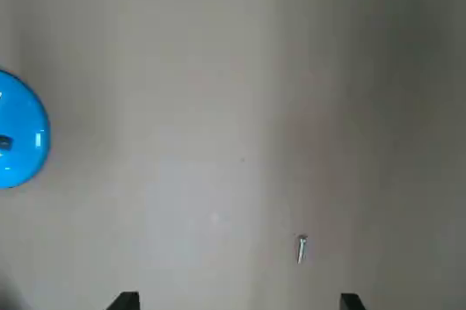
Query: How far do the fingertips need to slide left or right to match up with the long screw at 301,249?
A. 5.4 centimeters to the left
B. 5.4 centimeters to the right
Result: B
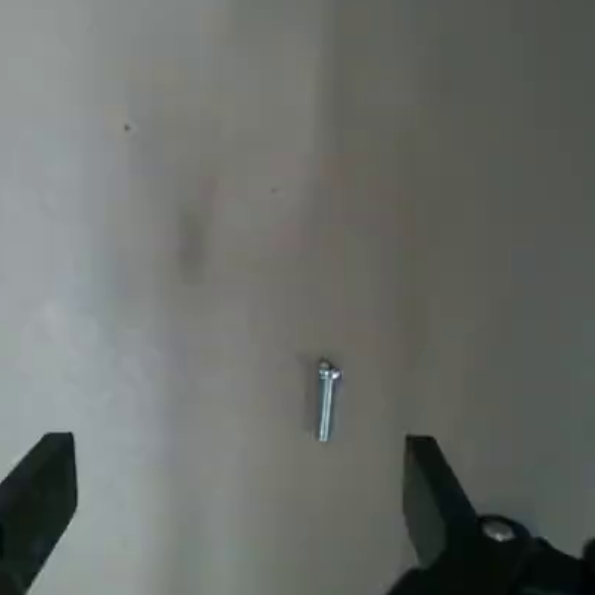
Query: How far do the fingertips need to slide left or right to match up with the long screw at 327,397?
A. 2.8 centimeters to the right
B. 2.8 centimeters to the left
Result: A
